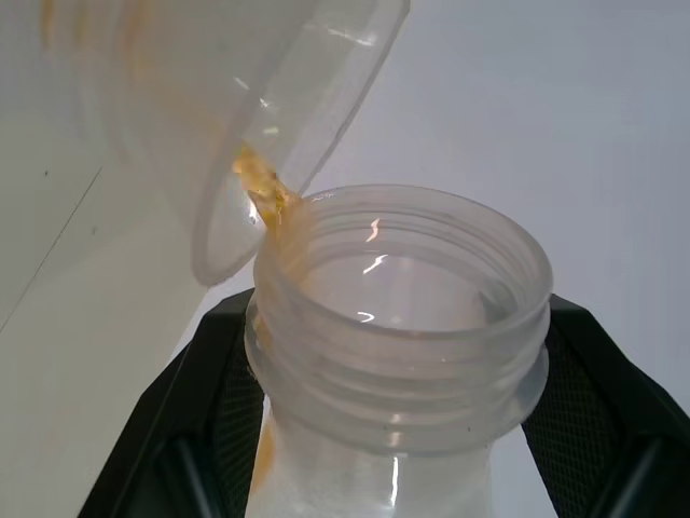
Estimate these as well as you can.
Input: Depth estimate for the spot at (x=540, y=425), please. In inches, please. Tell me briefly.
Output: The spot at (x=540, y=425) is at a depth of 3.0 inches.
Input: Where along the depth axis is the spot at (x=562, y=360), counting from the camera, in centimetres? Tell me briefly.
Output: Relative to the camera, the spot at (x=562, y=360) sits at a depth of 7.2 centimetres.
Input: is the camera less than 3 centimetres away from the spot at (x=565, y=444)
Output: No.
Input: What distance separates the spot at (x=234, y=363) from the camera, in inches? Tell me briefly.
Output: The spot at (x=234, y=363) lies at roughly 2.7 inches from the camera.
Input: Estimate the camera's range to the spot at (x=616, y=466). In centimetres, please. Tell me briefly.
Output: The spot at (x=616, y=466) appears at a camera distance of 6.2 centimetres.
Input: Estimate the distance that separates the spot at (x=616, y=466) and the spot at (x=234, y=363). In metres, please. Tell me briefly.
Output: The real-world distance between the spot at (x=616, y=466) and the spot at (x=234, y=363) is approximately 0.060 metres.
